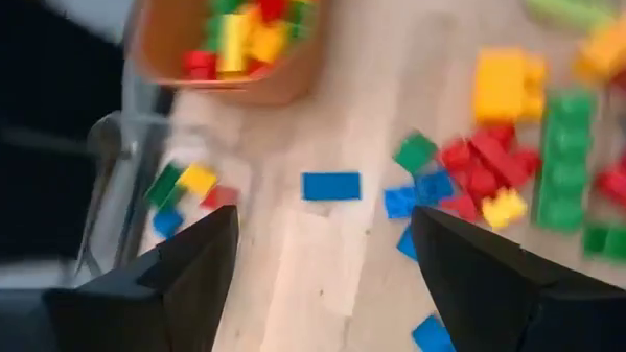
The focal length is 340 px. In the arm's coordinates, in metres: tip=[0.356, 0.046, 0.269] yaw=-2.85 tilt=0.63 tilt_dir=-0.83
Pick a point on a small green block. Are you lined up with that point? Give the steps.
Small green block: pixel (418, 149)
Spot straight below the gripper: (382, 236)
Gap right in the picture ~ 0.044 m
Gap up in the picture ~ 0.090 m
Picture right, in the arm's axes = (cos(yaw), sin(yaw)) = (cos(-2.85), sin(-2.85)) = (-0.958, -0.287)
Picture up, in the arm's axes = (-sin(yaw), cos(yaw)) = (0.287, -0.958)
Move = gap right * picture right + gap up * picture up = 0.044 * (-0.958, -0.287) + 0.090 * (0.287, -0.958) = (-0.016, -0.099) m
Target = tip + move = (0.356, 0.046) + (-0.016, -0.099) = (0.340, -0.053) m
Distance to move = sqrt((-0.016)**2 + (-0.099)**2) = 0.100 m
Lined up (within 0.02 m)? 0.100 >= 0.02, so no
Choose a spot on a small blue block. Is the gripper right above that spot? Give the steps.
Small blue block: pixel (325, 186)
Spot straight below the gripper: (382, 236)
Gap right in the picture ~ -0.062 m
Gap up in the picture ~ 0.058 m
Picture right, in the arm's axes = (cos(yaw), sin(yaw)) = (cos(-2.85), sin(-2.85)) = (-0.958, -0.287)
Picture up, in the arm's axes = (-sin(yaw), cos(yaw)) = (0.287, -0.958)
Move = gap right * picture right + gap up * picture up = -0.062 * (-0.958, -0.287) + 0.058 * (0.287, -0.958) = (0.076, -0.038) m
Target = tip + move = (0.356, 0.046) + (0.076, -0.038) = (0.432, 0.008) m
Distance to move = sqrt(0.076**2 + (-0.038)**2) = 0.085 m
Lined up (within 0.02 m)? 0.085 >= 0.02, so no
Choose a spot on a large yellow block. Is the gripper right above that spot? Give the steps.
Large yellow block: pixel (511, 71)
Spot straight below the gripper: (382, 236)
Gap right in the picture ~ 0.134 m
Gap up in the picture ~ 0.156 m
Picture right, in the arm's axes = (cos(yaw), sin(yaw)) = (cos(-2.85), sin(-2.85)) = (-0.958, -0.287)
Picture up, in the arm's axes = (-sin(yaw), cos(yaw)) = (0.287, -0.958)
Move = gap right * picture right + gap up * picture up = 0.134 * (-0.958, -0.287) + 0.156 * (0.287, -0.958) = (-0.084, -0.188) m
Target = tip + move = (0.356, 0.046) + (-0.084, -0.188) = (0.272, -0.142) m
Distance to move = sqrt((-0.084)**2 + (-0.188)**2) = 0.206 m
Lined up (within 0.02 m)? 0.206 >= 0.02, so no
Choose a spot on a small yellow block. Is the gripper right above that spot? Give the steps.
Small yellow block: pixel (198, 179)
Spot straight below the gripper: (382, 236)
Gap right in the picture ~ -0.225 m
Gap up in the picture ~ 0.074 m
Picture right, in the arm's axes = (cos(yaw), sin(yaw)) = (cos(-2.85), sin(-2.85)) = (-0.958, -0.287)
Picture up, in the arm's axes = (-sin(yaw), cos(yaw)) = (0.287, -0.958)
Move = gap right * picture right + gap up * picture up = -0.225 * (-0.958, -0.287) + 0.074 * (0.287, -0.958) = (0.237, -0.006) m
Target = tip + move = (0.356, 0.046) + (0.237, -0.006) = (0.593, 0.040) m
Distance to move = sqrt(0.237**2 + (-0.006)**2) = 0.237 m
Lined up (within 0.02 m)? 0.237 >= 0.02, so no
